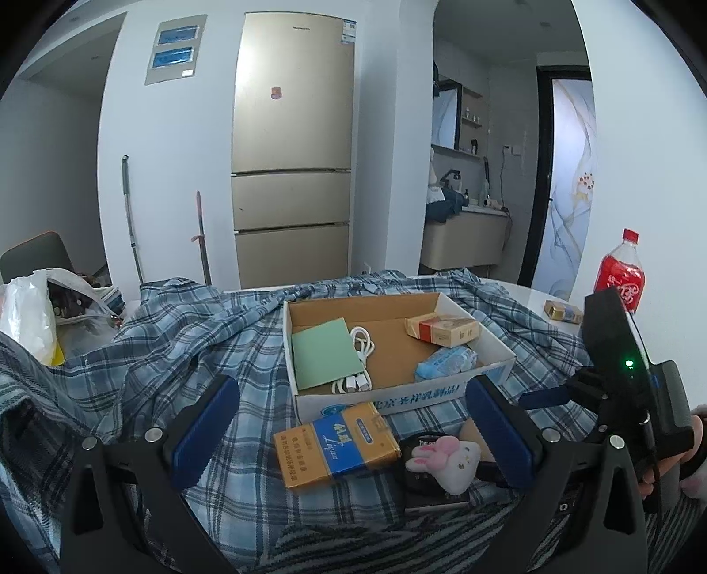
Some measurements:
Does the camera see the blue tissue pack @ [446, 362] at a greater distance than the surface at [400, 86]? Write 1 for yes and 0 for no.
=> 0
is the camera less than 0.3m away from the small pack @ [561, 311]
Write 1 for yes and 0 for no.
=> 0
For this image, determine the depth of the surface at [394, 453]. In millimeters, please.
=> 169mm
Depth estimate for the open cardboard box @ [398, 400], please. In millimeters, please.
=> 230mm
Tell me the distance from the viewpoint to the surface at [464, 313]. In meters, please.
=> 0.359m
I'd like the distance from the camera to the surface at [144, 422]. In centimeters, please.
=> 17.4cm
